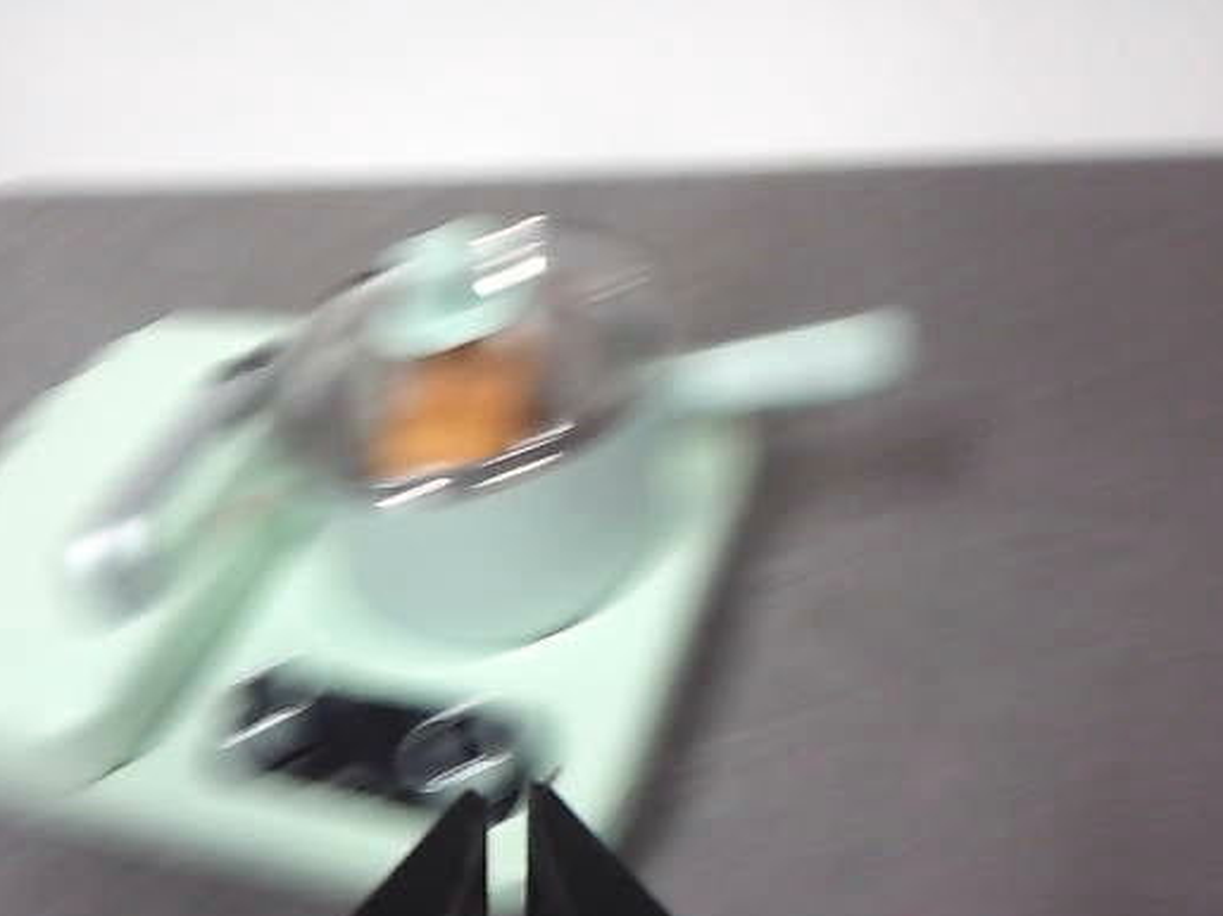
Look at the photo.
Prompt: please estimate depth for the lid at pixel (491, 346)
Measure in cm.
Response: Approx. 40.5 centimeters.

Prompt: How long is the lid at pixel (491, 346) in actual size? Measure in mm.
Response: Approx. 153 millimeters.

